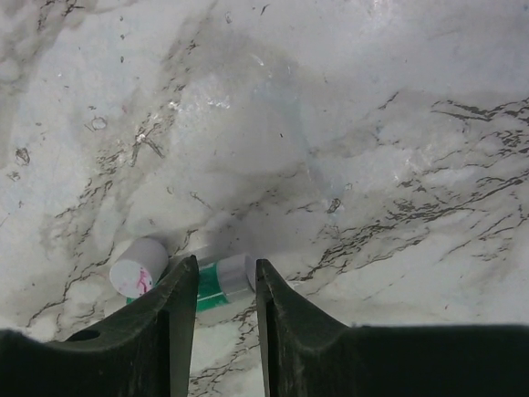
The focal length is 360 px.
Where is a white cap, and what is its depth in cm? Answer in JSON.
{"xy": [139, 268], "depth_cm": 15.0}
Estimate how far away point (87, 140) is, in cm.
15.2
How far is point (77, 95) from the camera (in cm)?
14.4
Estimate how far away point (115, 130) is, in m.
0.148
